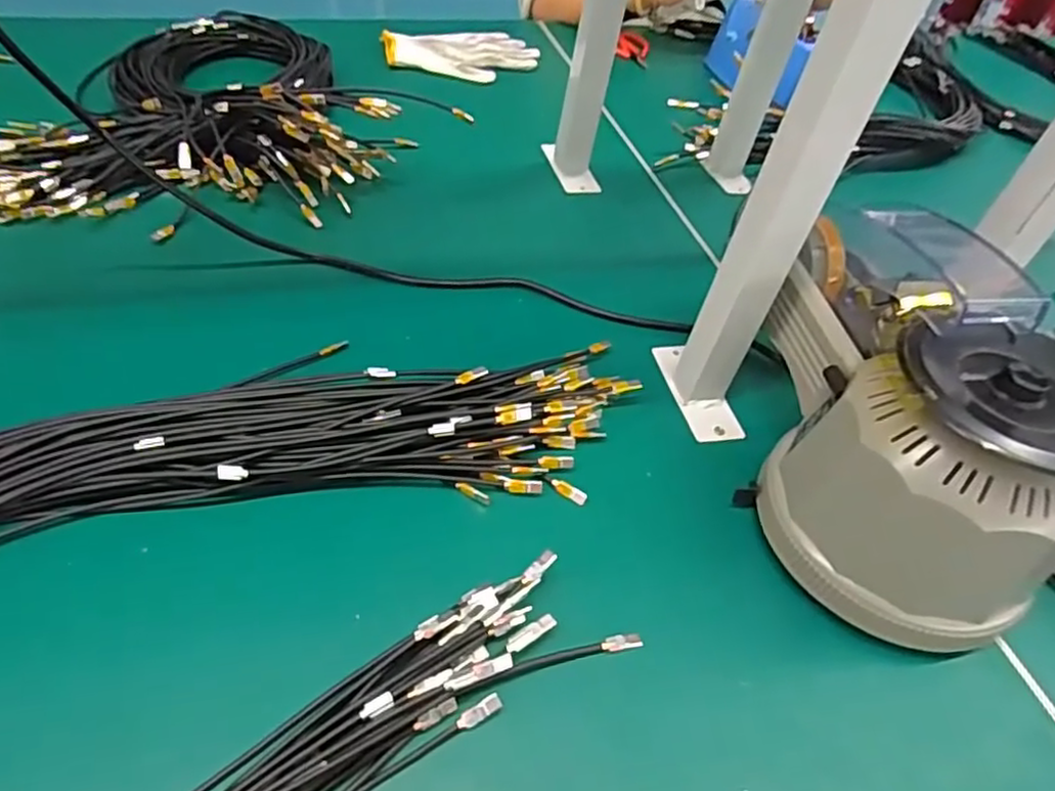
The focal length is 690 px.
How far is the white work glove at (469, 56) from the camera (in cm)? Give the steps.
Opposite edges: (384, 55), (540, 57)
Real span: about 20.6 cm
Span in pixels = sqrt((540 - 384)^2 + (57 - 55)^2) = 156 px
Depth = focal length * real span / span in pixels = 690 * 20.6 / 156 = 91.1 cm
